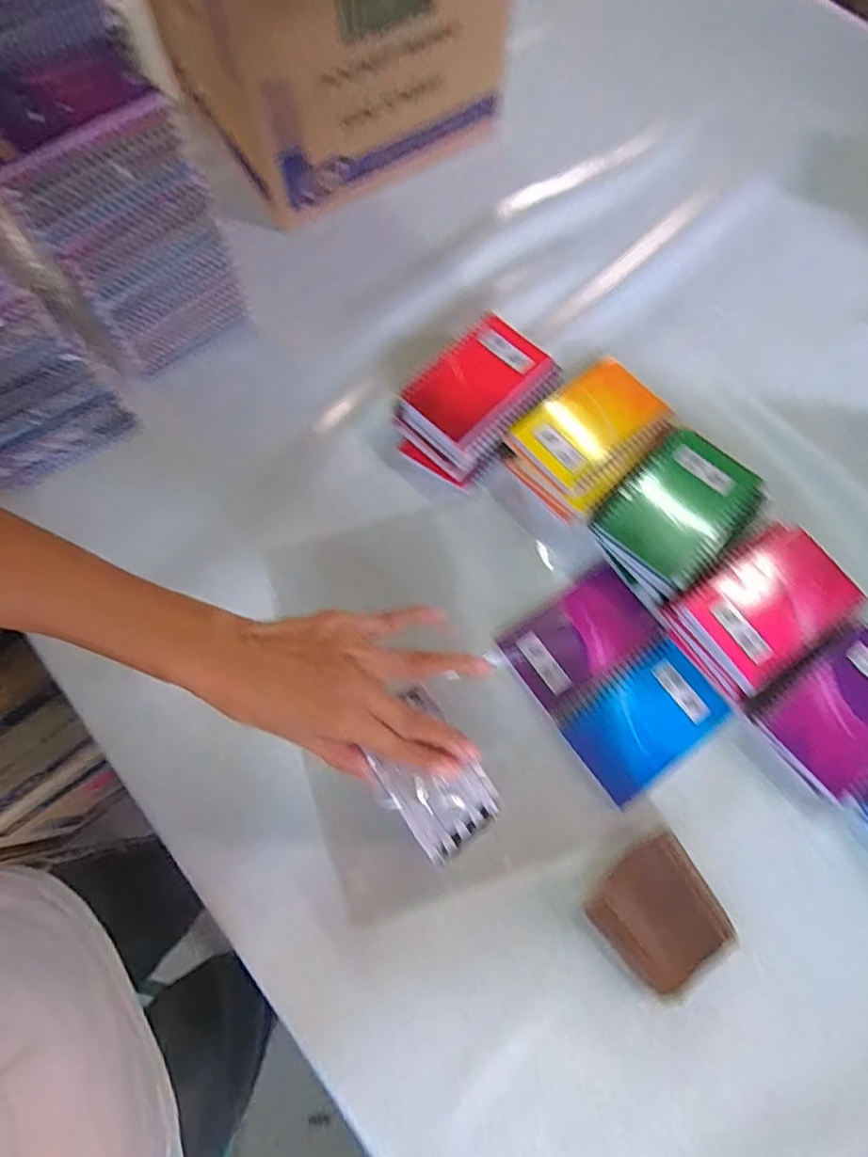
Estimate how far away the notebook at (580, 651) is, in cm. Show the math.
Edges: (524, 684), (636, 596)
Actual span ≈ 12.6 cm
Span in pixels = √((636 - 524)² + (684 - 596)²) = 142 px
Focal length ≈ 580 px
Distance = focal length × actual span / span in pixels = 580 × 12.6 / 142 = 51.5 cm
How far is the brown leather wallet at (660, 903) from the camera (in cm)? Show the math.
Edges: (616, 860), (702, 969)
Actual span ≈ 10.5 cm
Span in pixels = √((702 - 616)² + (969 - 860)²) = 139 px
Distance = focal length × actual span / span in pixels = 580 × 10.5 / 139 = 43.8 cm
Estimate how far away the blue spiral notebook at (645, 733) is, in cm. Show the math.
Edges: (588, 770), (704, 677)
Actual span ≈ 12.7 cm
Span in pixels = √((704 - 588)² + (770 - 677)²) = 149 px
Distance = focal length × actual span / span in pixels = 580 × 12.7 / 149 = 49.4 cm
